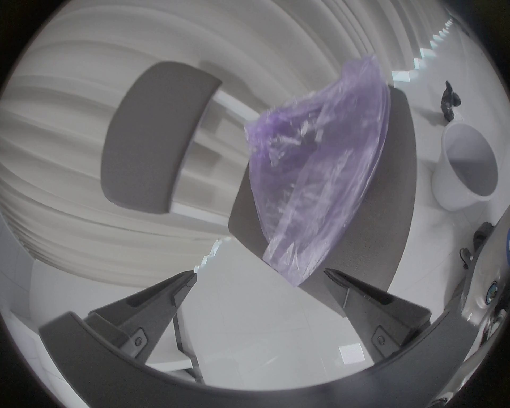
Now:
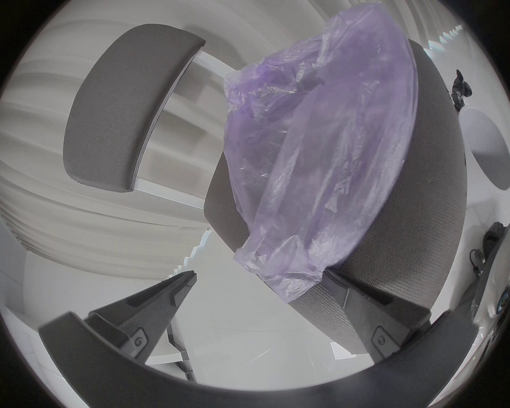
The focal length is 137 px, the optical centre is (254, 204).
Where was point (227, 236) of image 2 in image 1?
[252, 247]
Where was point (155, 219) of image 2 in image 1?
[170, 231]
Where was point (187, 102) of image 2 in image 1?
[206, 132]
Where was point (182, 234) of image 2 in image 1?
[194, 244]
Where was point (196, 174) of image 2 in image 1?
[212, 192]
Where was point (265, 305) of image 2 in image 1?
[275, 308]
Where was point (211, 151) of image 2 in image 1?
[227, 172]
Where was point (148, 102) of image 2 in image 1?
[181, 140]
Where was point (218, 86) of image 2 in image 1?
[232, 119]
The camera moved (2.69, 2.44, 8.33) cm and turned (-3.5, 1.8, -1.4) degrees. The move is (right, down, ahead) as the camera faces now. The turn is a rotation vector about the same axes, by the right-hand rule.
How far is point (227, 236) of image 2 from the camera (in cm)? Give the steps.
In image 1: (252, 247)
Lens distortion: small
With the camera's turn undone = (252, 247) rotated by (3.5, -1.8, 1.4) degrees = (247, 238)
Parallax in x = 247 − 227 = 20 px
Pixels from centre = 247 − 254 = -7 px
Depth = (focal length × move right − pixels from centre × move ahead) ÷ parallax = (137 × 2.69 − (-7) × 8.33) ÷ 20 = (368.53 − (-58.31)) ÷ 20 = 426.84 ÷ 20 = 21.3 cm
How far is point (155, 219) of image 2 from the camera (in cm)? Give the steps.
In image 1: (170, 231)
Lens distortion: too large to triangulate
Depth by eye ≈ 76.0 cm
